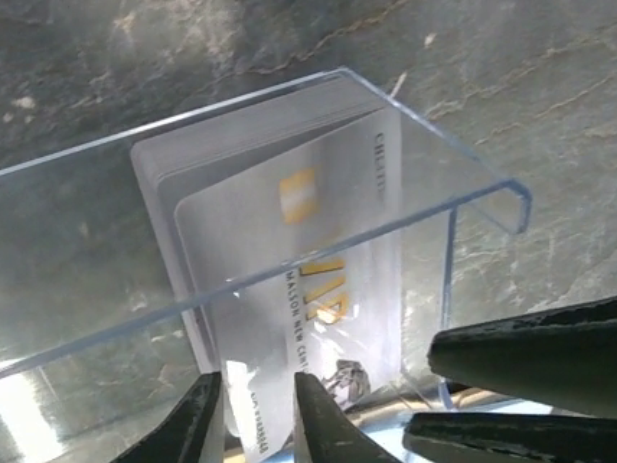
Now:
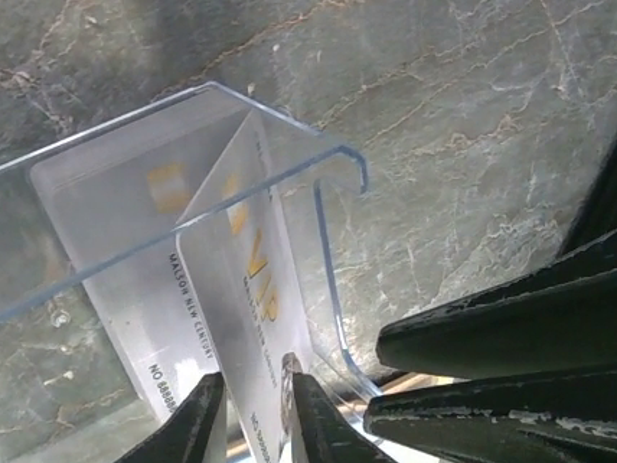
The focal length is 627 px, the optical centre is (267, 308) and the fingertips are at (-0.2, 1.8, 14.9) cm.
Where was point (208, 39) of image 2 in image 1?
out of view
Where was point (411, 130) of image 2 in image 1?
[588, 107]
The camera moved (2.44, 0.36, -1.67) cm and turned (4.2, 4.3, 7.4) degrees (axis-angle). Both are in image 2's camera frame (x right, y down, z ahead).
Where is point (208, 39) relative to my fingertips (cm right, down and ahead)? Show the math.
Match in image 1: out of view, so can't triangulate
Depth by eye ≈ 16.1 cm
Right of the camera = (x - centre x) * depth / focal length = (208 - 267) * 16.1 / 627 = -1.5 cm
Down from the camera = (y - centre y) * depth / focal length = (39 - 308) * 16.1 / 627 = -6.9 cm
Offset = (right, down, depth) - fingertips = (-1.5, -6.9, 16.1) - (-0.2, 1.8, 14.9) = (-1.3, -8.7, 1.2) cm
Between the fingers? no
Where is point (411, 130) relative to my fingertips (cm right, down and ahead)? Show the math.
Match in image 1: (588, 107)
Lens distortion: small
Without the rotation = (588, 107) rotated by (-4.2, -4.3, -7.4) degrees = (501, 128)
Disparity in x = 501 - 411 = 90 px
Pixels from centre = 501 - 267 = 234 px
Depth = (focal length * move right - pixels from centre * move ahead) / disparity = (627 * 2.44 - 234 * (-1.67)) / 90 = (1529.88 - (-390.78)) / 90 = 1920.66 / 90 = 21.3 cm
Right of the camera = (x - centre x) * depth / focal length = (411 - 267) * 21.3 / 627 = 4.9 cm
Down from the camera = (y - centre y) * depth / focal length = (130 - 308) * 21.3 / 627 = -6.0 cm
Offset = (right, down, depth) - fingertips = (4.9, -6.0, 21.3) - (-0.2, 1.8, 14.9) = (5.1, -7.8, 6.4) cm
Between the fingers? no
